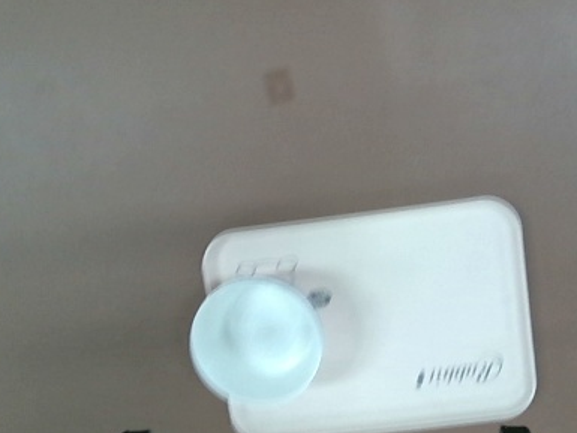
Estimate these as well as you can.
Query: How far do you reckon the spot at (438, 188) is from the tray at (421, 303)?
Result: 4.5 inches
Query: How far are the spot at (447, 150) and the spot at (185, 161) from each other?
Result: 9.8 inches
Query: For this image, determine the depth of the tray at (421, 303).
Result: 21.7 inches
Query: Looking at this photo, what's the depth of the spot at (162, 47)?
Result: 22.1 inches
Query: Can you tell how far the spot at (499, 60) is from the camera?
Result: 19.9 inches
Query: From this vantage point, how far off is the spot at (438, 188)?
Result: 21.0 inches
